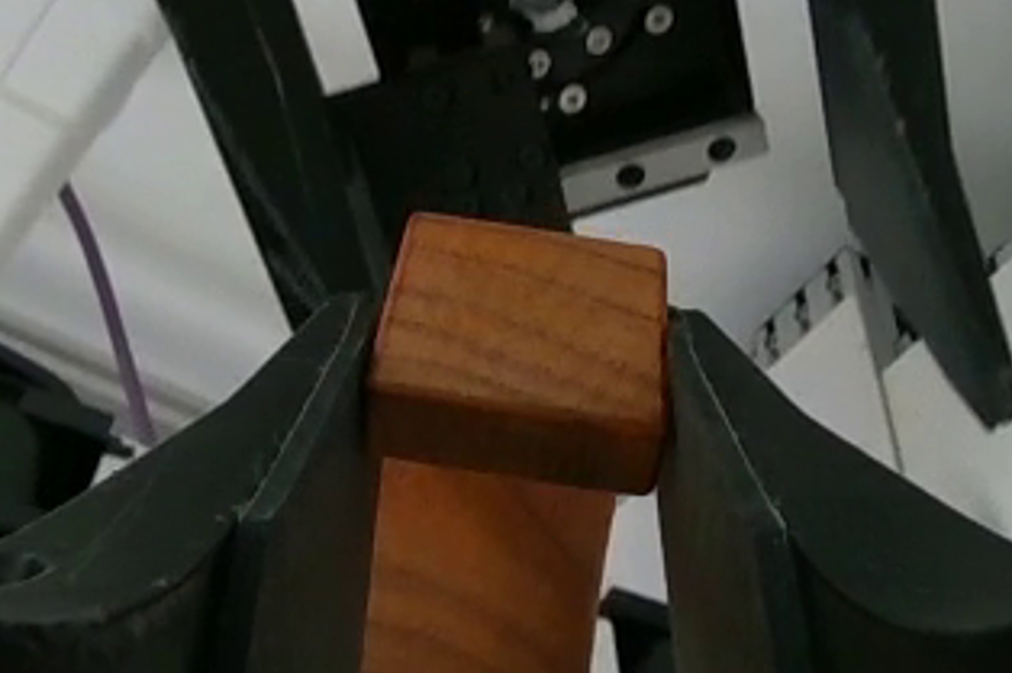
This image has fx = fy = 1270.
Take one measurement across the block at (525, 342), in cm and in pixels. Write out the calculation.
Actual size ~ 2.7 cm
Opposite edges: (506, 476), (542, 234)
Size in pixels = sqrt((542 - 506)**2 + (476 - 234)**2) = 245 px
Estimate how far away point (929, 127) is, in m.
0.209
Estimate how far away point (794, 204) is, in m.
0.764
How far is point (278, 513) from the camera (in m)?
0.086
